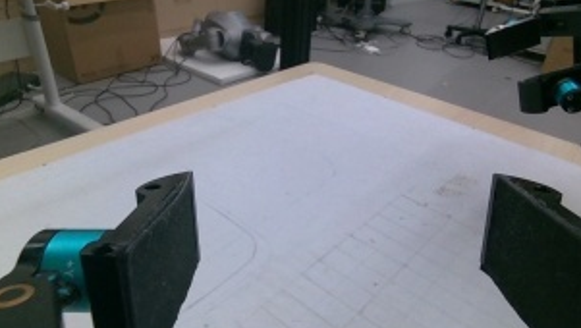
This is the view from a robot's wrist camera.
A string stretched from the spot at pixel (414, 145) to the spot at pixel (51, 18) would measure 2.22 m.
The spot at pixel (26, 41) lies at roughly 1.70 m from the camera.
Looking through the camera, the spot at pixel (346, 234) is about 0.33 m away.
